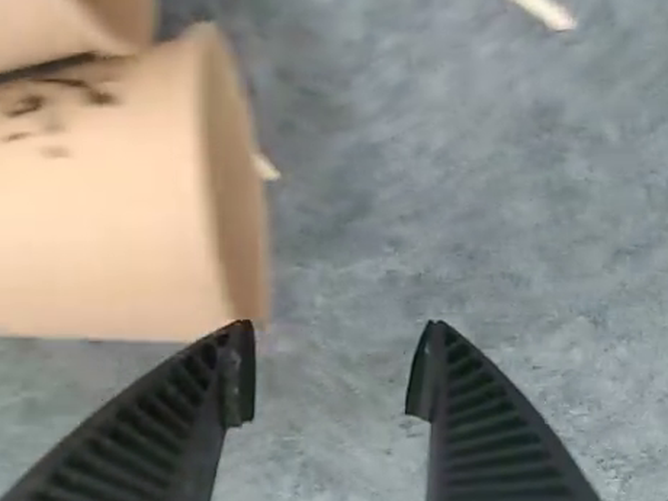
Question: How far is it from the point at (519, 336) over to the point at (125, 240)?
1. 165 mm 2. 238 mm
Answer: 1

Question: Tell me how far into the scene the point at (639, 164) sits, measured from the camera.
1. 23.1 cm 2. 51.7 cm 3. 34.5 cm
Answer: 1

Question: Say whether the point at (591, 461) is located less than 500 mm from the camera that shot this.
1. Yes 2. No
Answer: 1

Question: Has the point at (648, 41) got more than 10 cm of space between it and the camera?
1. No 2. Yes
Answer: 2

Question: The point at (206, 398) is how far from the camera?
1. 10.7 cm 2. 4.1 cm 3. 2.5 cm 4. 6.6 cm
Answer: 1

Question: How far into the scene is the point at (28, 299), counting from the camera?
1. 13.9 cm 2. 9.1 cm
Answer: 1

